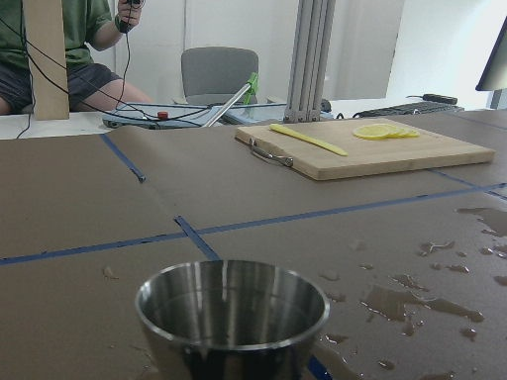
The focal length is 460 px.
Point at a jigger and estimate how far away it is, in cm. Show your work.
Location: (222, 378)
Endpoints: (152, 351), (310, 351)
Span in pixels = 310 - 152 = 158 px
True span ≈ 6.0 cm
Depth = focal length * true span / span in pixels = 460 * 6.0 / 158 = 17.5 cm
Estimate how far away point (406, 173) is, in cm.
63.6
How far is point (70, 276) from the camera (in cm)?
36.8
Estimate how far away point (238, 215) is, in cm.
49.0
